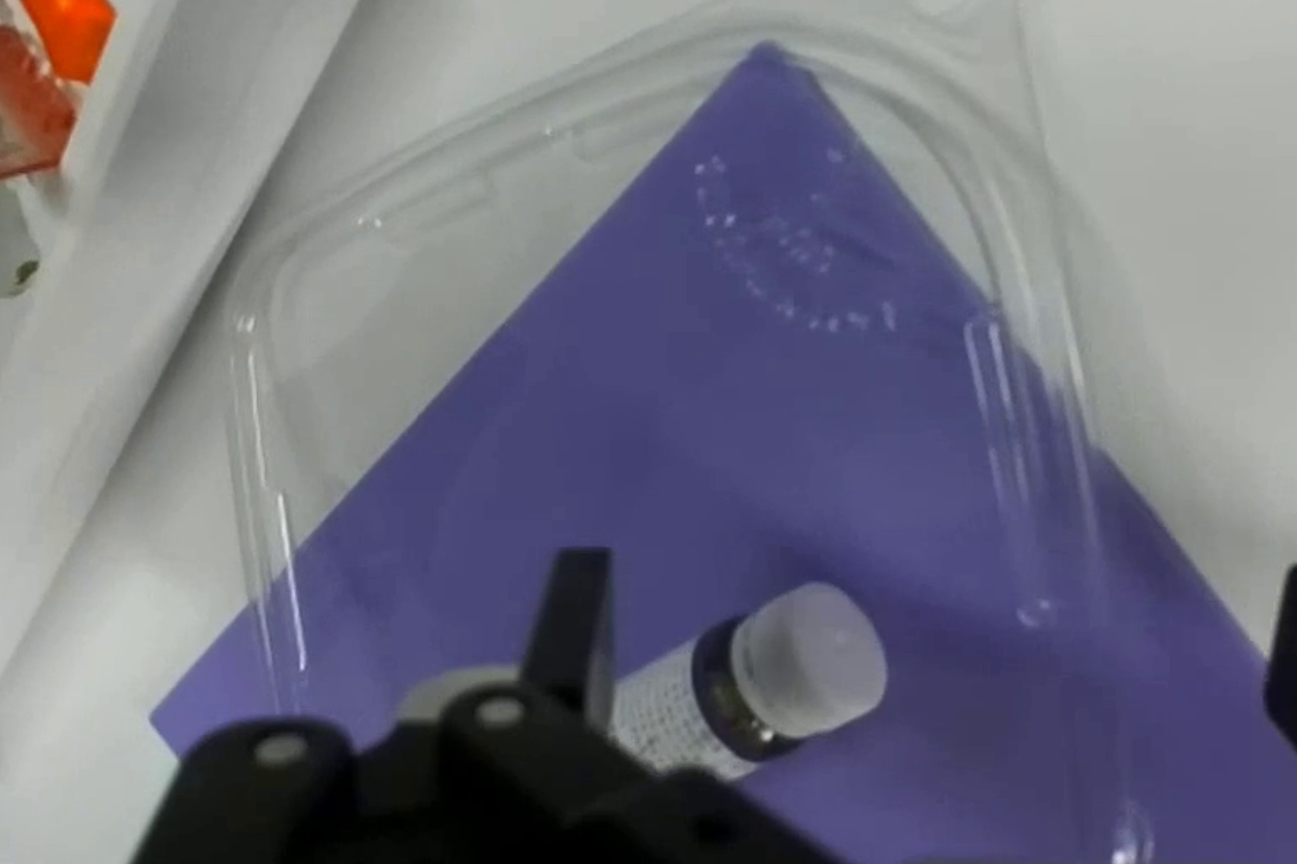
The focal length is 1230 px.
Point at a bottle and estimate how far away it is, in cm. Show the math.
Location: (776, 676)
Opposite edges: (715, 626), (780, 755)
Span in the image = sqrt((780 - 715)^2 + (755 - 626)^2) = 144 px
Actual span: about 2.3 cm
Distance = focal length * actual span / span in the image = 1230 * 2.3 / 144 = 19.6 cm
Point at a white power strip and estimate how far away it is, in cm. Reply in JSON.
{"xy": [31, 287], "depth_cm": 23.0}
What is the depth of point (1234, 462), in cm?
16.8
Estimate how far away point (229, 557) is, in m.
0.295
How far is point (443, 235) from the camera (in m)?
0.227
